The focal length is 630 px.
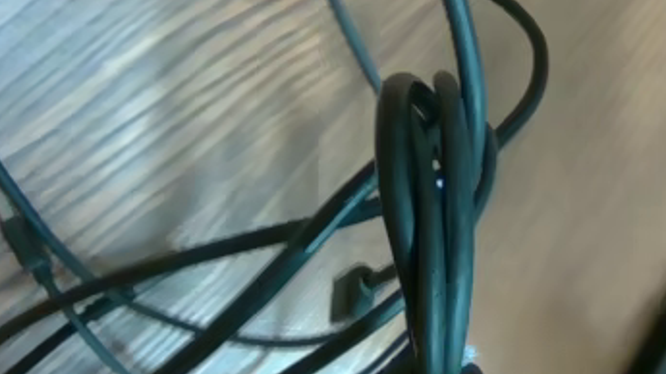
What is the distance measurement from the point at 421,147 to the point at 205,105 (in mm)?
206

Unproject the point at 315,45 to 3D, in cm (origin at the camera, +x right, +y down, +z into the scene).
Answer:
(-0.7, -6.8, 30.3)

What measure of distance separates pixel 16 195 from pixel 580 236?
315mm

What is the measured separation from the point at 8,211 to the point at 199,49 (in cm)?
9.5

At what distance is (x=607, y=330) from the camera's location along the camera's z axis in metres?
0.418

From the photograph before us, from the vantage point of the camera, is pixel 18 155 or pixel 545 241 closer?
pixel 18 155

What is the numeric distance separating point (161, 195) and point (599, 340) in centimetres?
30.7

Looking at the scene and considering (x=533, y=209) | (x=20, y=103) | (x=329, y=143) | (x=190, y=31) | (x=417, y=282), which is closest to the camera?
(x=417, y=282)

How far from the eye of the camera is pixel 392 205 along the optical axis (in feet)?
0.288

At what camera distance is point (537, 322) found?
386mm

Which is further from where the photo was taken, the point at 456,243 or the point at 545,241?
the point at 545,241

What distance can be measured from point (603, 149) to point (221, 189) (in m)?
0.259

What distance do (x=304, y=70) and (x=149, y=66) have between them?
2.68 inches

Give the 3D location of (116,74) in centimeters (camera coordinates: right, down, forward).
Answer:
(-8.4, -4.5, 26.7)

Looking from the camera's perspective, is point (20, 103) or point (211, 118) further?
point (211, 118)

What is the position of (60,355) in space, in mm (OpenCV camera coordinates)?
(-104, 65, 267)

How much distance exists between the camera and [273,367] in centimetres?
30.8

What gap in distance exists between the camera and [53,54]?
0.257m

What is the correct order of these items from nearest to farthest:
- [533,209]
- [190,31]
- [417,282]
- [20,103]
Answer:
[417,282]
[20,103]
[190,31]
[533,209]

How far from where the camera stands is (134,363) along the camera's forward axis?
10.99 inches

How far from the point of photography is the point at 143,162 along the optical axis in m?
0.274

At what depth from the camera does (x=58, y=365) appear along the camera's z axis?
267 mm

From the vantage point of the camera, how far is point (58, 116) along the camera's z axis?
10.20 inches
